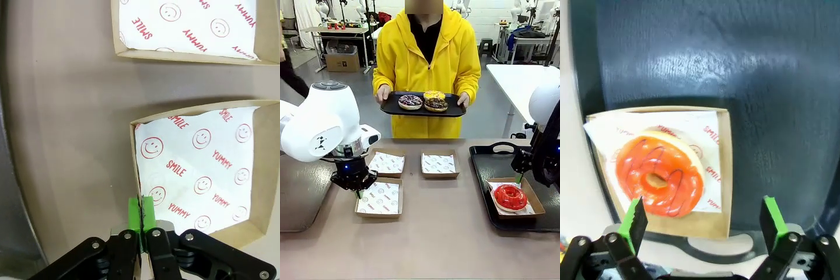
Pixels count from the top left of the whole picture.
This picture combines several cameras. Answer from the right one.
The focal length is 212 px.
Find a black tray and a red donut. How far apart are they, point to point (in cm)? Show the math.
Black tray: at (791, 87), depth: about 17.2 cm
Red donut: at (681, 169), depth: about 18.6 cm
Gap in the image plane: about 12.2 cm
Depth gap = 18.6 - 17.2 = 1.4 cm
Distance = sqrt(gap in the image plane^2 + depth gap^2) = sqrt(12.2^2 + 1.4^2) = 12.3 cm
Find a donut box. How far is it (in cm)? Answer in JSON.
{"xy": [727, 175], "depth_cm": 18.6}
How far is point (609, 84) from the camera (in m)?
0.201
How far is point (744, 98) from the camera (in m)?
0.184
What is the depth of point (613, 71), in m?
0.193
